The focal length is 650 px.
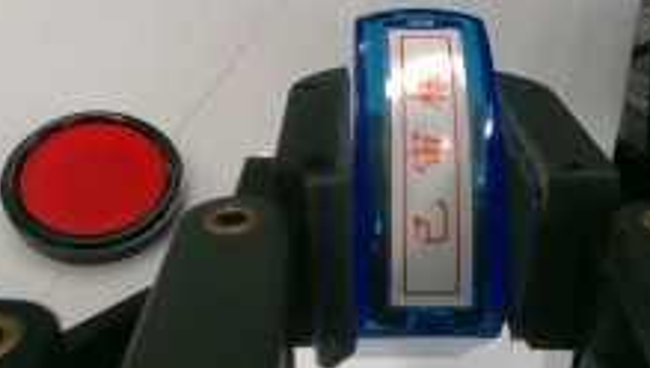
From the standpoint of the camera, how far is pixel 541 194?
8.5 centimetres

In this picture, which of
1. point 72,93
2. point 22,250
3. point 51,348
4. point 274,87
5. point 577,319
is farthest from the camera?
point 274,87

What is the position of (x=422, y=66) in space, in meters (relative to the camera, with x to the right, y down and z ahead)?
(0.016, -0.019, 0.105)

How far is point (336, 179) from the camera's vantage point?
86mm

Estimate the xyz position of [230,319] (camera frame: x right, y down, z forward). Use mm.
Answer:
(-9, 13, 65)

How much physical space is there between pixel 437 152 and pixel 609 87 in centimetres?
30.9

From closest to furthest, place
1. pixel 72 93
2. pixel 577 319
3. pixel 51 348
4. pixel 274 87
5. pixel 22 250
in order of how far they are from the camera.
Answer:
pixel 51 348 → pixel 577 319 → pixel 22 250 → pixel 72 93 → pixel 274 87

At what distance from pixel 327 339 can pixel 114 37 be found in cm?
27.3

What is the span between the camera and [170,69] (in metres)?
0.323

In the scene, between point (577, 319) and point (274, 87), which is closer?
point (577, 319)

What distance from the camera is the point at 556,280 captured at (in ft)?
0.290

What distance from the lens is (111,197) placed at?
264mm

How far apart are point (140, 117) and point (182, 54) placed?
0.045 metres

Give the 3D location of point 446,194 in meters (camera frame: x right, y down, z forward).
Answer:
(0.019, 0.002, 0.099)

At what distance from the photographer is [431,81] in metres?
0.104

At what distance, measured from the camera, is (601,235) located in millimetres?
85

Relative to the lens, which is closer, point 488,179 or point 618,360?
point 618,360

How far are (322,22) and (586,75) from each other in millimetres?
157

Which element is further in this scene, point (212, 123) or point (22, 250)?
point (212, 123)

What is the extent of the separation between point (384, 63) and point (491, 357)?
187 millimetres

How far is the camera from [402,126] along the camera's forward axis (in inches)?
4.01

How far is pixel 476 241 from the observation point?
0.098 metres
